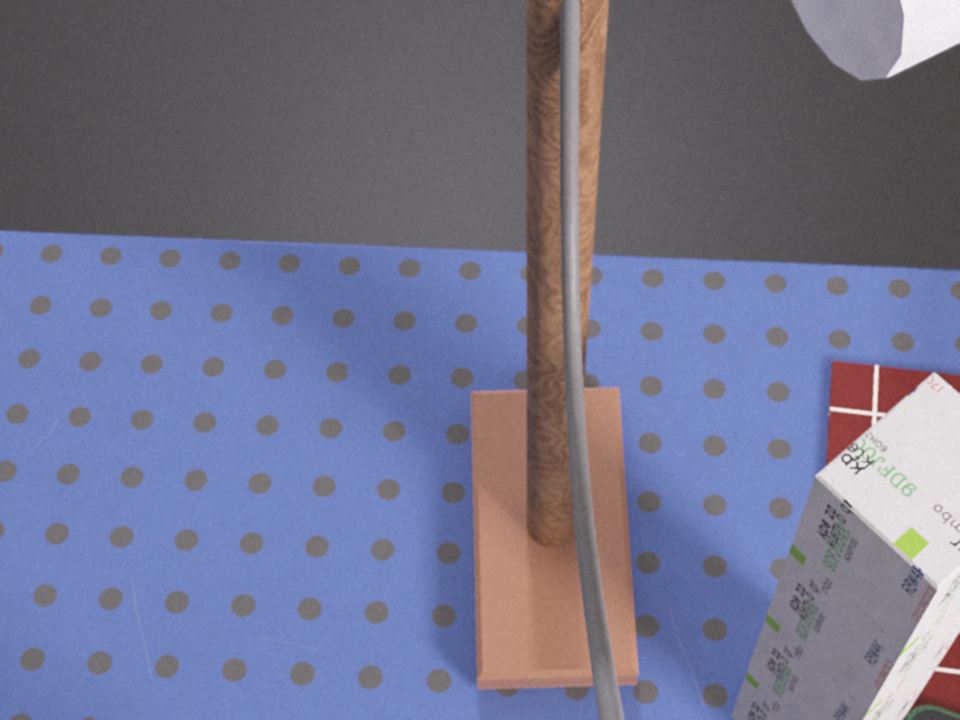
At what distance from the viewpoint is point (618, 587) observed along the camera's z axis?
2.008 ft

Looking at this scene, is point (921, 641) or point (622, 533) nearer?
point (921, 641)

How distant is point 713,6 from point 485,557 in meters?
1.43

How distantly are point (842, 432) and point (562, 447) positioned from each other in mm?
152

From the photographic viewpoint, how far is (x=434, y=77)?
6.243ft

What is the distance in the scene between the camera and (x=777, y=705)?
21.85 inches

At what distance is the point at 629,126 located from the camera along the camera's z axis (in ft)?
6.12

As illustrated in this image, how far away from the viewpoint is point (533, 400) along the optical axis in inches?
20.71

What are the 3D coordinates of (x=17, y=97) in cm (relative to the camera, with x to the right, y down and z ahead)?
(-50.9, -28.9, 190.3)

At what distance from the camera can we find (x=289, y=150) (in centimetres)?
186.0

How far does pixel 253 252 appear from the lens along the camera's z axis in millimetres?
701

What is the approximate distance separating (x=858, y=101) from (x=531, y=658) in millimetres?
1386

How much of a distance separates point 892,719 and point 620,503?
0.12 meters

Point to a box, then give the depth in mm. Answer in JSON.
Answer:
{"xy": [868, 575], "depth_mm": 438}

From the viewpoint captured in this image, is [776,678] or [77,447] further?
[77,447]

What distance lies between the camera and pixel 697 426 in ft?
2.16

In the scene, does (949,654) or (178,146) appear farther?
(178,146)

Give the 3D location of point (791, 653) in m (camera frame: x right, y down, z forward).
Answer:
(0.093, 0.088, 0.516)
